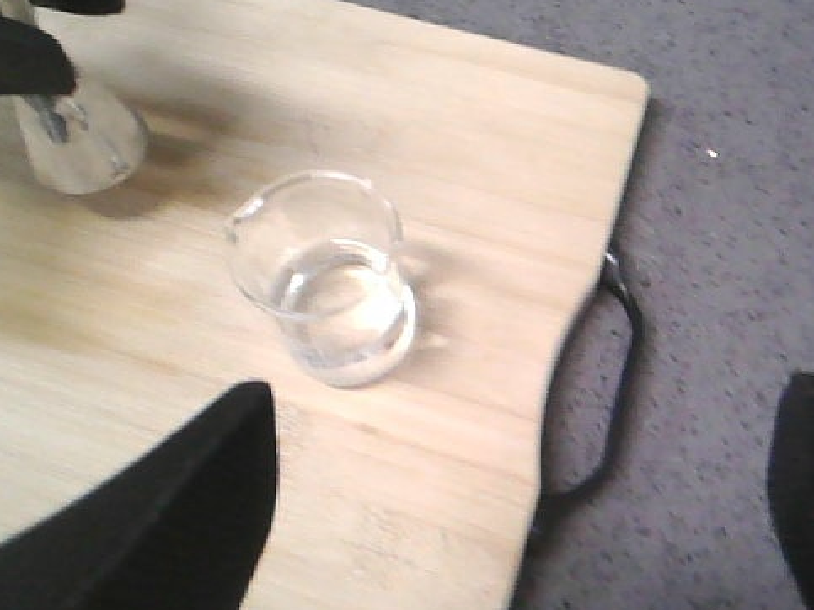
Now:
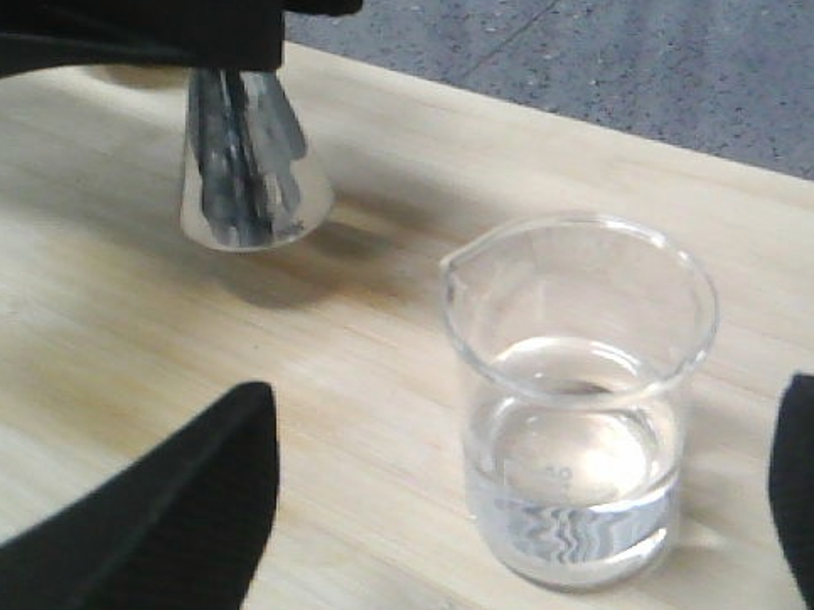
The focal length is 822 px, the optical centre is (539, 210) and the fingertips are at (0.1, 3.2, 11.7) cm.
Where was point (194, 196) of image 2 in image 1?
[41, 159]
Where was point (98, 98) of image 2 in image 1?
out of view
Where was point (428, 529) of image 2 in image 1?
[264, 364]
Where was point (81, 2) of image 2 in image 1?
out of view
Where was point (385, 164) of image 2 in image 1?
[185, 68]
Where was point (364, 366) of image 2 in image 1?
[200, 255]
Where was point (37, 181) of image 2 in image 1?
out of view
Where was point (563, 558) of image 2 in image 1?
[349, 369]
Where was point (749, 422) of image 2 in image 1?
[466, 259]
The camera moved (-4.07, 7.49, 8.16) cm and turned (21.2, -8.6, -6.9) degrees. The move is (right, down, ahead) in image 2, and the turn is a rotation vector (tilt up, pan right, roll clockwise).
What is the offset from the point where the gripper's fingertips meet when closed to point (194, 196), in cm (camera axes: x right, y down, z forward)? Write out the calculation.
In image 1: (41, 159)
Lens distortion: small
With the camera's turn undone = (41, 159) rotated by (-21.2, 8.6, 6.9) degrees = (176, 412)
Disparity in y = 412 - 196 = 216 px
Pixels from centre = 412 - 210 = 202 px
Depth = (focal length · move down - pixels from centre · move ahead) / disparity = (822 · 7.49 - 202 · 8.16) / 216 = (6156.78 - 1648.32) / 216 = 4508.46 / 216 = 20.9 cm
Right of the camera = (x - centre x) · depth / focal length = (194 - 539) · 20.9 / 822 = -8.8 cm
Down from the camera = (y - centre y) · depth / focal length = (196 - 210) · 20.9 / 822 = -0.4 cm
Offset = (right, down, depth) - fingertips = (-8.8, -0.4, 20.9) - (0.1, 3.2, 11.7) = (-8.9, -3.6, 9.2) cm
Would the fingertips close on that exact spot? no
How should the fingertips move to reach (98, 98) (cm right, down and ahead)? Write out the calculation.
In image 1: out of view, so can't triangulate
Depth ≈ 30.6 cm
Right of the camera ≈ -16.2 cm
Down from the camera ≈ -4.1 cm
Offset = (right, down, depth) - fingertips = (-16.2, -4.1, 30.6) - (0.1, 3.2, 11.7) = (-16.3, -7.3, 18.9) cm
Would the fingertips close on that exact spot? no
